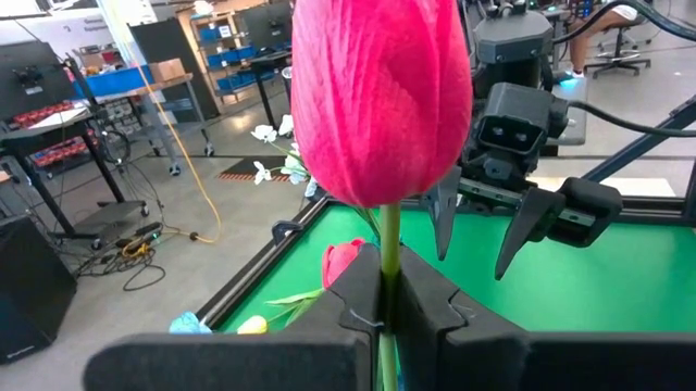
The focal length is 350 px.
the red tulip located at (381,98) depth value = 0.07 m
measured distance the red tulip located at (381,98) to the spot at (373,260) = 0.04 m
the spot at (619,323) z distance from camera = 0.47 m
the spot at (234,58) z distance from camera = 5.38 m
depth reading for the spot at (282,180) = 3.39 m
